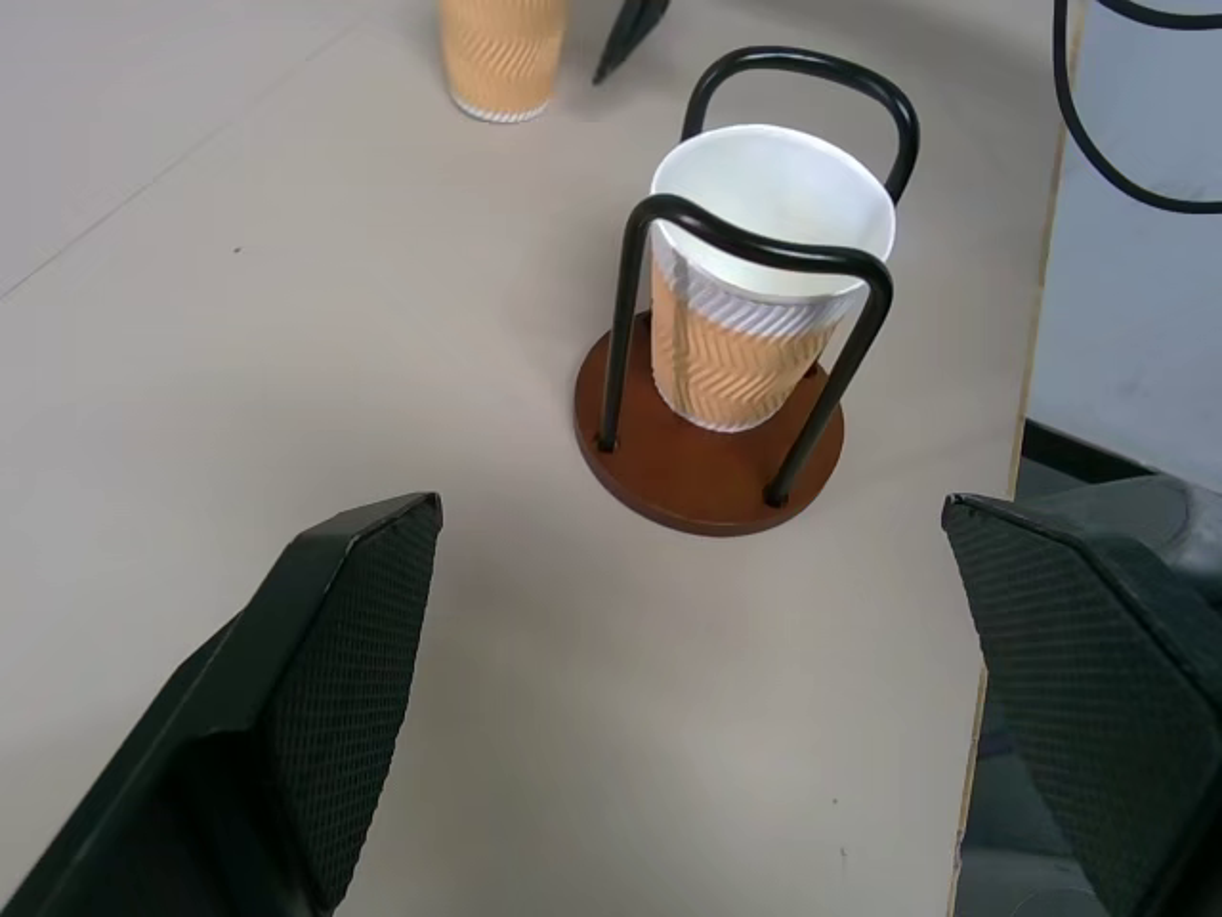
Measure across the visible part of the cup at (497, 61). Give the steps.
Actual span ≈ 5.5 cm
Opposite edges: (445, 61), (558, 61)
Span in pixels = 558 − 445 = 113 px
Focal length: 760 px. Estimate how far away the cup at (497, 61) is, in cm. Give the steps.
Depth = focal length × actual span / span in pixels = 760 × 5.5 / 113 = 37.0 cm
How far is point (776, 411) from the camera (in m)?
0.284
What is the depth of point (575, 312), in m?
0.320
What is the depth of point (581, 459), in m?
0.283
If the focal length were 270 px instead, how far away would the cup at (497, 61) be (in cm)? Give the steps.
Depth = focal length × actual span / span in pixels = 270 × 5.5 / 113 = 13.1 cm
